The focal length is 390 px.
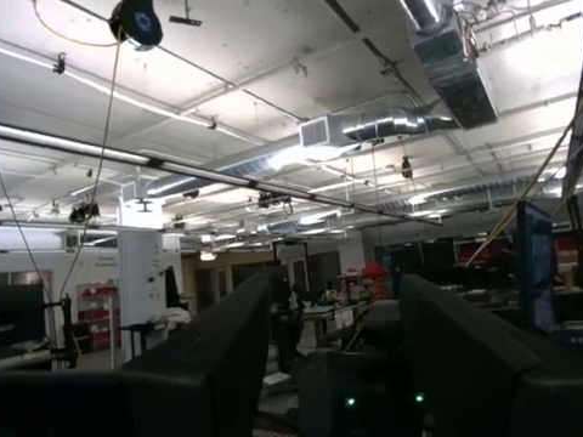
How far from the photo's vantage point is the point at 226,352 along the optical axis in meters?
0.066

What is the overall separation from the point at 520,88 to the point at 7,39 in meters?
3.945

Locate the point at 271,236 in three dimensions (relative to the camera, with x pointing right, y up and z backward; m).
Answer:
(-0.268, -0.242, -5.400)

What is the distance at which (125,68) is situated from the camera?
118.34 inches

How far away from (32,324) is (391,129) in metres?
3.342

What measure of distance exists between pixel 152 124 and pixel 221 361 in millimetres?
4140

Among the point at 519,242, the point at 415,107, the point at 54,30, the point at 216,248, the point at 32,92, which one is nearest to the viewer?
the point at 519,242

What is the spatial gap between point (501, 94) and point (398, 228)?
238.7 centimetres

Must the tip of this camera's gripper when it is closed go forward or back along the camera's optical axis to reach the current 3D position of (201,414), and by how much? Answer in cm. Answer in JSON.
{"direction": "back", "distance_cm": 5.5}

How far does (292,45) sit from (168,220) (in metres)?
3.280

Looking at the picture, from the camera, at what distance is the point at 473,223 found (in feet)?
17.771

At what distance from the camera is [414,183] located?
5475 mm

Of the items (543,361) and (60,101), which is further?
(60,101)

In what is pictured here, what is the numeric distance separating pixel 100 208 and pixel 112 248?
59.9cm

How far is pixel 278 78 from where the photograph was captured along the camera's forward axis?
10.761 ft

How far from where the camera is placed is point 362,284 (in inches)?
206.54

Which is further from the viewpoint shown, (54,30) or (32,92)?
(32,92)

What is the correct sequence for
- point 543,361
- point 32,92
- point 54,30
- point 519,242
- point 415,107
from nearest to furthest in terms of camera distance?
point 543,361 → point 519,242 → point 54,30 → point 32,92 → point 415,107

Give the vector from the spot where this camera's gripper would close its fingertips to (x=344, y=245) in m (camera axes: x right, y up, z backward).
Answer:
(0.716, -0.356, -5.280)

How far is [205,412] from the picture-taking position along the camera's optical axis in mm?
56

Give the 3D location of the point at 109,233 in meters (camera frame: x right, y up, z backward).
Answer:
(-2.437, -0.206, -5.332)

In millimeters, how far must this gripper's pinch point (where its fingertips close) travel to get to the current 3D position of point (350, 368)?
262

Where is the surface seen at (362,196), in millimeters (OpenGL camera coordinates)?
(997, 312, -5488)

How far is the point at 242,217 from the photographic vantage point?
17.690 feet

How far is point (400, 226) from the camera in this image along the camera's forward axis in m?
5.477

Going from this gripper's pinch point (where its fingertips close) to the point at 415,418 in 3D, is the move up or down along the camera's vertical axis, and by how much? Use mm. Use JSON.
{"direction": "down", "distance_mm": 163}

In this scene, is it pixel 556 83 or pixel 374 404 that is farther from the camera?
pixel 556 83
